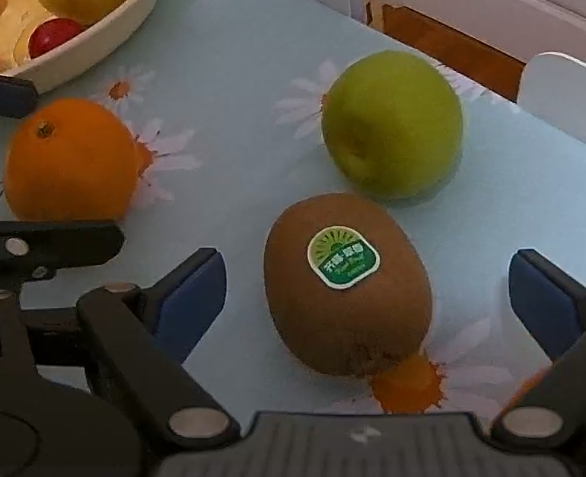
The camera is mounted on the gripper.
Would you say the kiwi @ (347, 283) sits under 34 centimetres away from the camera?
Yes.
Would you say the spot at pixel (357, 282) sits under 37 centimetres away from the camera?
Yes.
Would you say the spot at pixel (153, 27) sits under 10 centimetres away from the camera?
No.
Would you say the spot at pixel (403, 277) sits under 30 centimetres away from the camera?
Yes.
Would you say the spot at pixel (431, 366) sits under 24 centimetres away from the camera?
Yes.
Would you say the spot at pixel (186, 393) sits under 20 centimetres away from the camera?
Yes.
